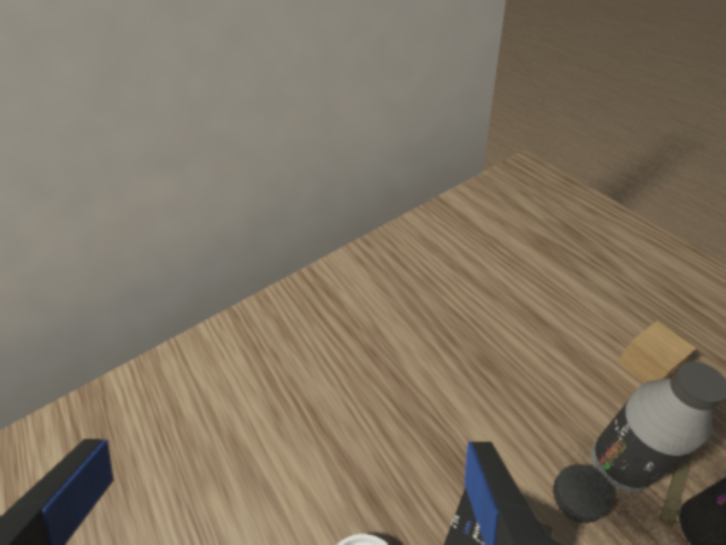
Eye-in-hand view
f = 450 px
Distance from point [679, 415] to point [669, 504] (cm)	14.1
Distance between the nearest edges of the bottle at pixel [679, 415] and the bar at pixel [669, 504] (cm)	1.4
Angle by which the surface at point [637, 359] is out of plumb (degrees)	0
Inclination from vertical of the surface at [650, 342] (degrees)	89
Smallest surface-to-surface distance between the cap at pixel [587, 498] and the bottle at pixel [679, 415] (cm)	0.6
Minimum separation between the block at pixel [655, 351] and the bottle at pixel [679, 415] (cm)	6.6
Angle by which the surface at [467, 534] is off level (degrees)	0
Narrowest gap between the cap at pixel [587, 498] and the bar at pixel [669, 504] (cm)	4.3
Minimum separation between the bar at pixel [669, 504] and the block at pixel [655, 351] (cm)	5.6
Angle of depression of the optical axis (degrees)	48
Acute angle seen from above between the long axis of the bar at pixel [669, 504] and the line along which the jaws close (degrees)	53
